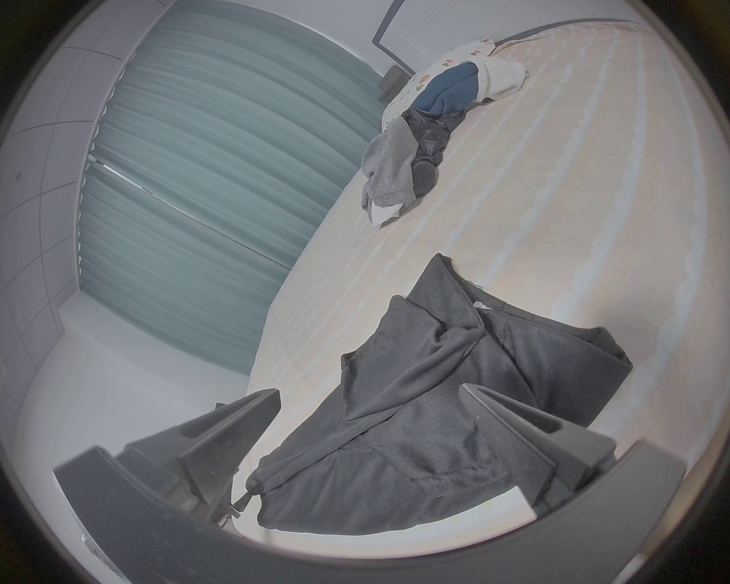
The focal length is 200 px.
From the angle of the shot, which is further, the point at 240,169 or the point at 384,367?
the point at 240,169

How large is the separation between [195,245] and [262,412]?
1.899 metres

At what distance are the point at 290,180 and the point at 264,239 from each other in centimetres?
50.9

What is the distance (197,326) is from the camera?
1.678 meters

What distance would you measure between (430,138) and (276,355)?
80.3 centimetres

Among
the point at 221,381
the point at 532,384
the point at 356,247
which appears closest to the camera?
the point at 532,384

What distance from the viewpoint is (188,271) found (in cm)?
138.8

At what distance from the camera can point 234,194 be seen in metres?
1.218

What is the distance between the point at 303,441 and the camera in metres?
0.270

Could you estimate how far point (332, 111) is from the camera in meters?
1.094

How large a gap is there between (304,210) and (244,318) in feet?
3.980

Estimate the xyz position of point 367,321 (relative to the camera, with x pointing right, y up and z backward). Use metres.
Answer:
(0.004, -0.045, -0.301)

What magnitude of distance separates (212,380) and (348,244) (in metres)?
2.428

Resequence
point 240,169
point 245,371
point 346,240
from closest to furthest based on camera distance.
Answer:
point 346,240, point 240,169, point 245,371

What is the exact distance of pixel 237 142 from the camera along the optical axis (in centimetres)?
103.3

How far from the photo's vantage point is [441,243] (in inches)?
9.56

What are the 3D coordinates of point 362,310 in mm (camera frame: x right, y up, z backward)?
(-4, -31, -330)

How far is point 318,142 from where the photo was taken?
3.901ft

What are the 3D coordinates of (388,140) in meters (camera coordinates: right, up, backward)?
(0.043, 0.277, -0.304)

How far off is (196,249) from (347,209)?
1.455 m

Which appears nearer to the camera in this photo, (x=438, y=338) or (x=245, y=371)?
(x=438, y=338)

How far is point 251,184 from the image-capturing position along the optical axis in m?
1.221

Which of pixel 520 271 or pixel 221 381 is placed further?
pixel 221 381
